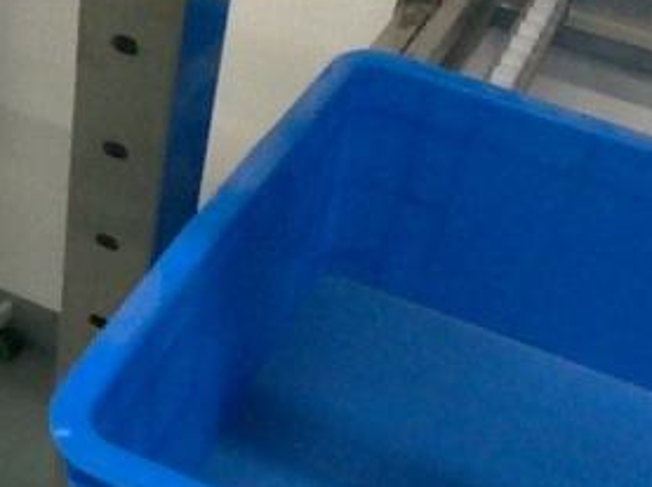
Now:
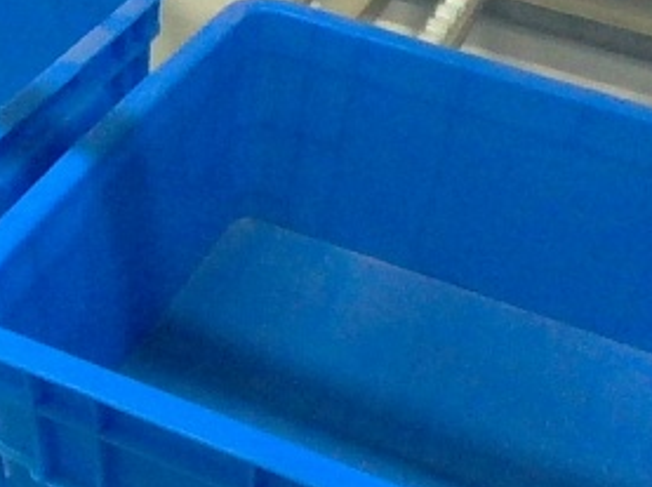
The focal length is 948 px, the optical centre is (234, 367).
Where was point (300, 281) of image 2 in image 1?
[391, 347]
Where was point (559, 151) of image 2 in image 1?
out of view
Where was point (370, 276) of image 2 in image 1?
[465, 343]
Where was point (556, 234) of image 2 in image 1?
out of view
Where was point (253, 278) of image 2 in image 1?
[341, 343]
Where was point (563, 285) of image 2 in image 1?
out of view
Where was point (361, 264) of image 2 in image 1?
[454, 329]
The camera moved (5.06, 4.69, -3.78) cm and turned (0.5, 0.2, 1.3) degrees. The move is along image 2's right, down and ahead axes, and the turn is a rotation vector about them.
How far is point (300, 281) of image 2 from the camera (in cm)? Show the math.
Same point in image 1: (391, 347)
Lens distortion: small
Without the rotation = (391, 347) rotated by (-0.5, -0.2, -1.3) degrees = (387, 352)
Parallax in x = 387 - 300 = 87 px
Pixels from centre = 387 - 234 = 153 px
Depth = (focal length * move right - pixels from centre * move ahead) / parallax = (948 * 5.06 - 153 * (-3.78)) / 87 = (4796.88 - (-578.34)) / 87 = 5375.22 / 87 = 61.8 cm
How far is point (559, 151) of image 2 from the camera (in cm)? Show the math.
Same point in image 1: out of view, so can't triangulate
Depth by eye: about 53.6 cm
